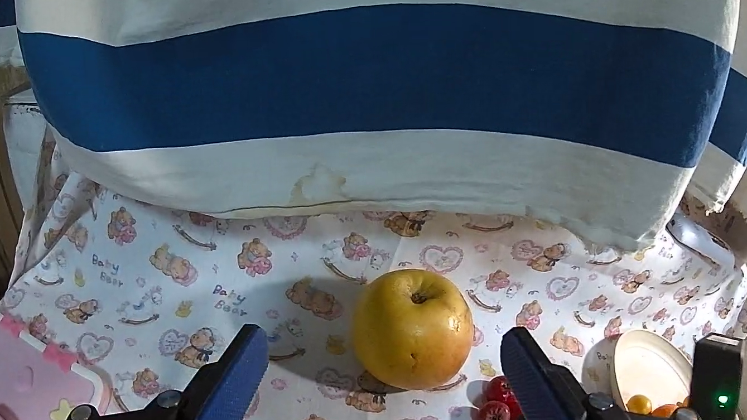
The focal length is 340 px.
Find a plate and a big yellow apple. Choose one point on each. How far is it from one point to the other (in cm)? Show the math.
Plate: pixel (649, 366), depth ≈ 29.8 cm
Big yellow apple: pixel (413, 328), depth ≈ 20.4 cm
Difference in the image plane ≈ 32.0 cm
Depth difference = 29.8 − 20.4 = 9.4 cm
Straight-line distance = √(difference in the image plane² + depth difference²) = √(32.0² + 9.4²) = 33.4 cm
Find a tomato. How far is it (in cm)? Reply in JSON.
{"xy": [494, 419], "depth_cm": 21.4}
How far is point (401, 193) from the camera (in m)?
0.178
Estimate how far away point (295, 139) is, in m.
0.166
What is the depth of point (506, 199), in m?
0.174
